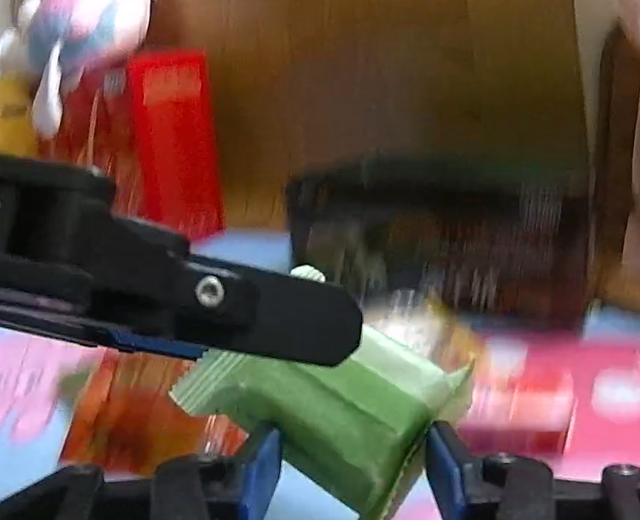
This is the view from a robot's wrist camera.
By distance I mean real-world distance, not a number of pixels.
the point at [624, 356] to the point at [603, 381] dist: 3.0 centimeters
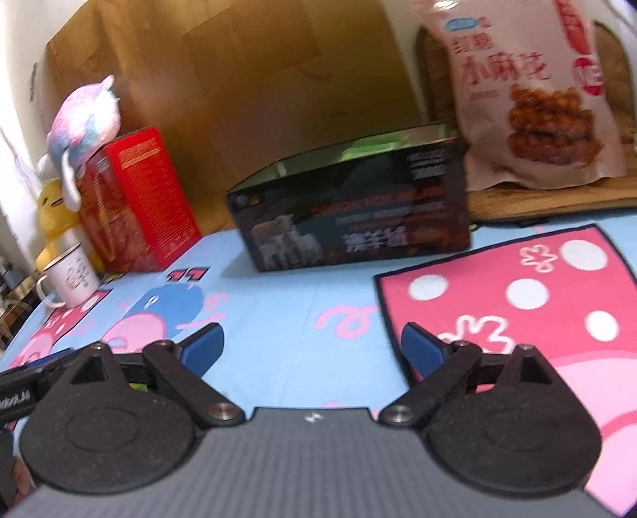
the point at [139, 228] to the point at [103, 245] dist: 13.7 centimeters
